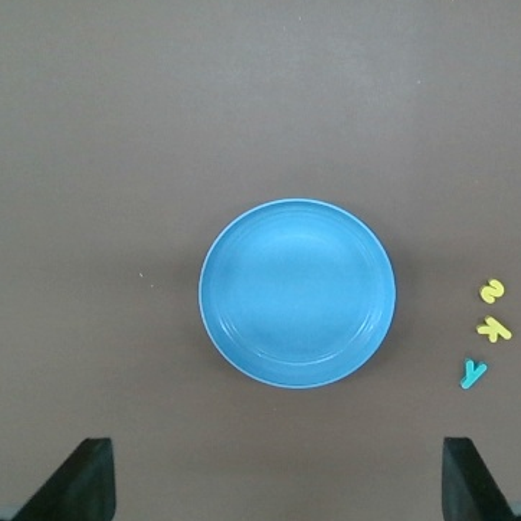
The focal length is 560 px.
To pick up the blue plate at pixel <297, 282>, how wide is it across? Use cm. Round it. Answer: 20 cm
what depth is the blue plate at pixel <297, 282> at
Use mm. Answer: 580 mm
